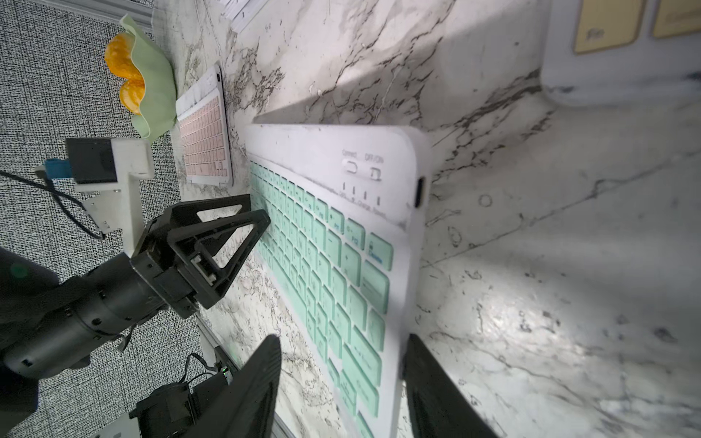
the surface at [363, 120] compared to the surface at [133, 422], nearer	surface at [363, 120]
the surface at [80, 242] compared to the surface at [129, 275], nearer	surface at [129, 275]
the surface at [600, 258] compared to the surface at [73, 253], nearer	surface at [600, 258]
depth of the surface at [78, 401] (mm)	564
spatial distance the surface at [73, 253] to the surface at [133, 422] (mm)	419
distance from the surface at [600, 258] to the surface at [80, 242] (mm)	853
